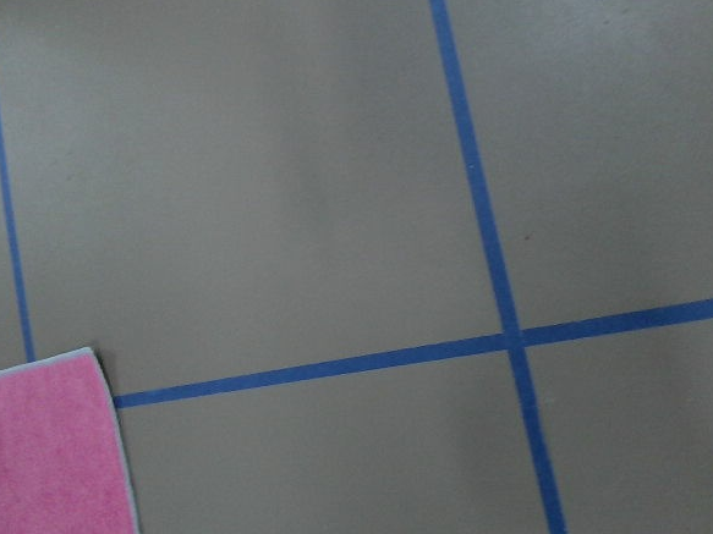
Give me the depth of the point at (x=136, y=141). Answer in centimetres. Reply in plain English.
The point at (x=136, y=141) appears at a camera distance of 43.0 centimetres.
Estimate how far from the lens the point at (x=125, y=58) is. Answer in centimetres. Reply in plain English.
The depth of the point at (x=125, y=58) is 43.5 centimetres.
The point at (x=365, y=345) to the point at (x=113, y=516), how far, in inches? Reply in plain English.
Measured point to point, the point at (x=365, y=345) and the point at (x=113, y=516) are 9.5 inches apart.
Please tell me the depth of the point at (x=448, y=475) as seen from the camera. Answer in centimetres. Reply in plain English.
The point at (x=448, y=475) lies at roughly 34.4 centimetres from the camera.
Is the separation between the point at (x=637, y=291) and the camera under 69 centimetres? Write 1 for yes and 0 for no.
1
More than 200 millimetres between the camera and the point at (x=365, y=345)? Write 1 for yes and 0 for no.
1
